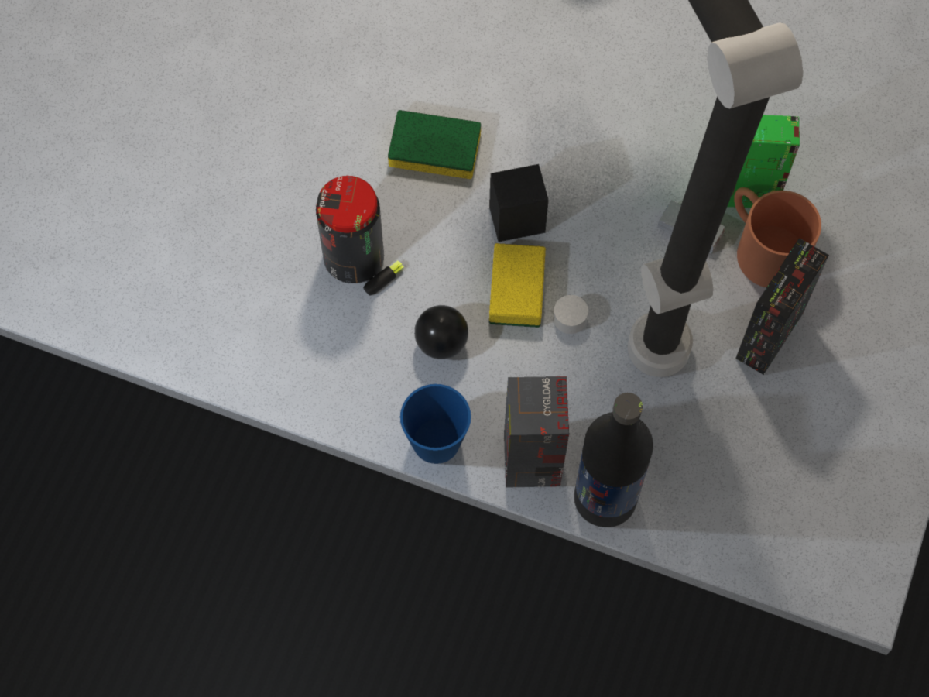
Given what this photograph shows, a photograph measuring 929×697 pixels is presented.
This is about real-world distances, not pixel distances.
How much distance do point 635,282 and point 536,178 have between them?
0.185 metres

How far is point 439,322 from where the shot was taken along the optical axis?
2.100 metres

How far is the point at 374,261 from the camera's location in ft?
7.077

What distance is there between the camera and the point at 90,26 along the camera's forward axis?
234.3 centimetres

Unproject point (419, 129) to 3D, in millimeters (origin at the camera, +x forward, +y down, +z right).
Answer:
(2251, -283, -59)

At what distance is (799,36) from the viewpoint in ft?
7.680

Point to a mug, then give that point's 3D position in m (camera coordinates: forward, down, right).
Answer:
(773, 231), at (2.221, -0.150, 0.395)

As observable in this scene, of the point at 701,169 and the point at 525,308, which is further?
the point at 525,308

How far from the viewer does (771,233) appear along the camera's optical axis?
2.220 m

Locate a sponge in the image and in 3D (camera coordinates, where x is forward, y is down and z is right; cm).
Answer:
[434, 144], at (224.2, -26.3, -3.8)

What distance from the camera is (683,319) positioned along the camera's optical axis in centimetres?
203.4

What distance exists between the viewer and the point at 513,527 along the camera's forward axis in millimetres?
2708

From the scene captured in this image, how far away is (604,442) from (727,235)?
464 millimetres

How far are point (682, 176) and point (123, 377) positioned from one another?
2.490 feet

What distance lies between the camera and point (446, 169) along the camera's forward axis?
2.238 meters

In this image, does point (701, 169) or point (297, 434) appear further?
point (297, 434)

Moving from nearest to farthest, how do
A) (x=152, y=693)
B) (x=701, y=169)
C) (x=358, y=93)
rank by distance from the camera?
(x=701, y=169), (x=358, y=93), (x=152, y=693)

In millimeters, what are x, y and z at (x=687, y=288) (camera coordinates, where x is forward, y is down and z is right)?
(1943, -67, 249)

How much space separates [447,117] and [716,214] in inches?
23.49
